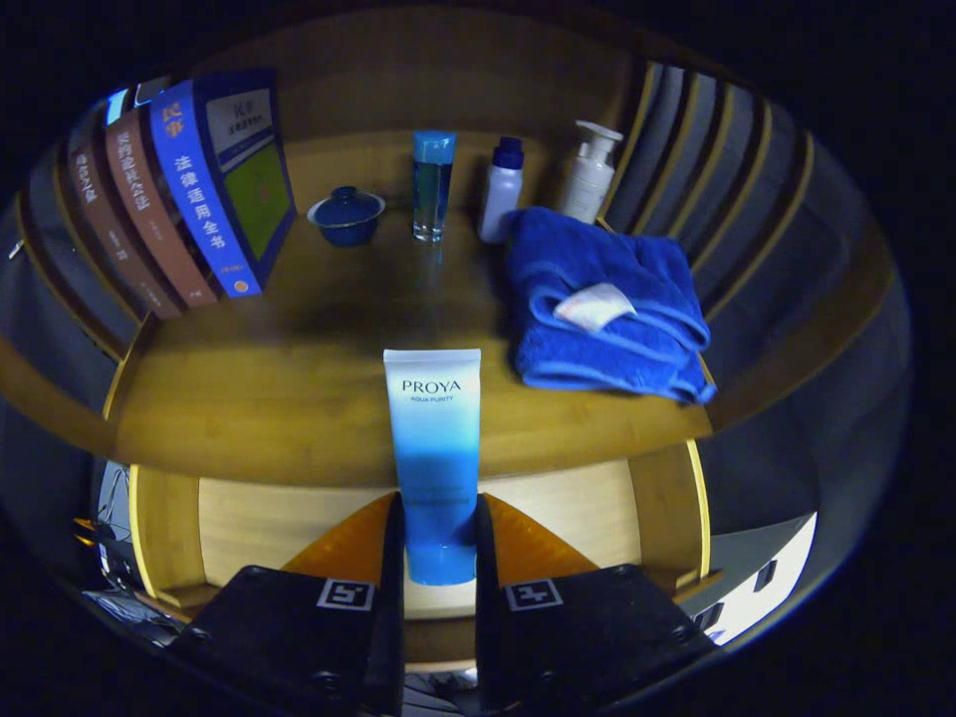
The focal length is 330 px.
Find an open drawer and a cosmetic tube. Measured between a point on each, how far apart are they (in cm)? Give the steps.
Open drawer: at (297, 518), depth ≈ 26.6 cm
Cosmetic tube: at (434, 448), depth ≈ 11.6 cm
Gap across the image ≈ 19.3 cm
Depth gap = 26.6 - 11.6 = 15.0 cm
Distance = sqrt(gap across the image^2 + depth gap^2) = sqrt(19.3^2 + 15.0^2) = 24.4 cm
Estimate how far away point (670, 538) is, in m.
0.221
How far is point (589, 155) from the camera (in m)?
0.221
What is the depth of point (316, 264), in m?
0.291
